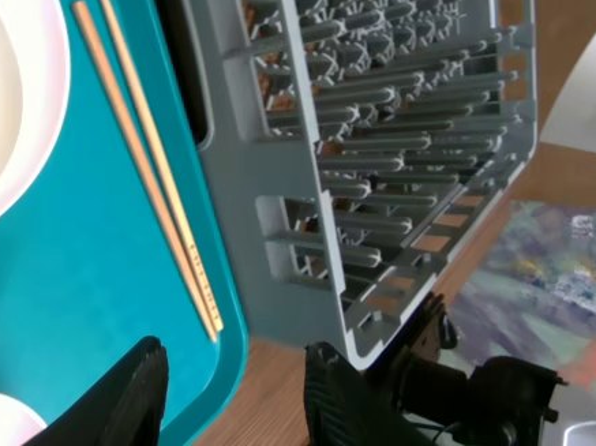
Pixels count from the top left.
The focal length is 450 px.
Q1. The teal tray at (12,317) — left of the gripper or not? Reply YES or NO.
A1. YES.

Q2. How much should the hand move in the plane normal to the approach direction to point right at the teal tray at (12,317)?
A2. 11.6 cm to the left and 8.3 cm down.

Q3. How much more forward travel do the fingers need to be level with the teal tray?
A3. Roughly 10.8 cm.

